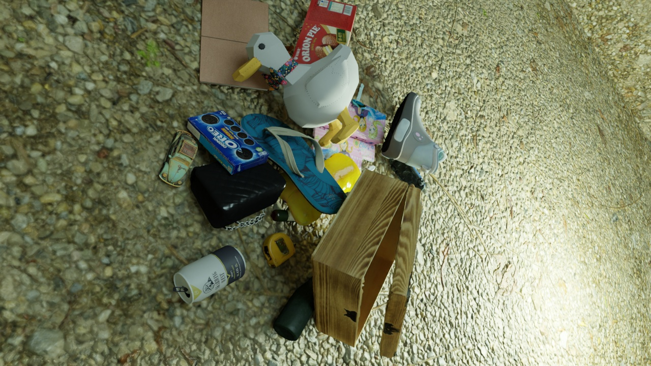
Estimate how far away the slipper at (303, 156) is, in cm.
92.0
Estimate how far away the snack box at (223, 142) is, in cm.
87.4
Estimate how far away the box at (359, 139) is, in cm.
111.0
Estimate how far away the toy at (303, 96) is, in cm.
94.3
